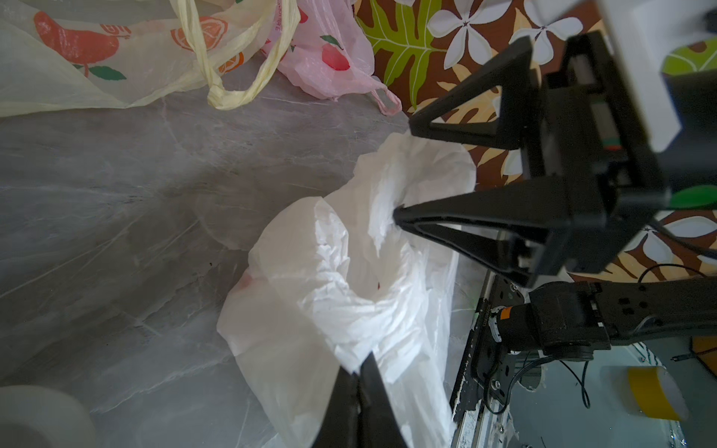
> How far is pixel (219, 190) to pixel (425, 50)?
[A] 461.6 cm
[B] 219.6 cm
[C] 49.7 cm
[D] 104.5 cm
C
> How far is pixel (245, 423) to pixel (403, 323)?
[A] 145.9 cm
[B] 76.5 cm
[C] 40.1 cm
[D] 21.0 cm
D
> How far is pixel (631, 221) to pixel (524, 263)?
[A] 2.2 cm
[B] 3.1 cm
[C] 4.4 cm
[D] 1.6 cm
C
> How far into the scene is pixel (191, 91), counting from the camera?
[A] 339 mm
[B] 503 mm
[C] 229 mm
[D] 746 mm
A
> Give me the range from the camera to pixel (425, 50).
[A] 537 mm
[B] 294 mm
A
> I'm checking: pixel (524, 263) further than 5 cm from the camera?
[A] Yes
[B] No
A
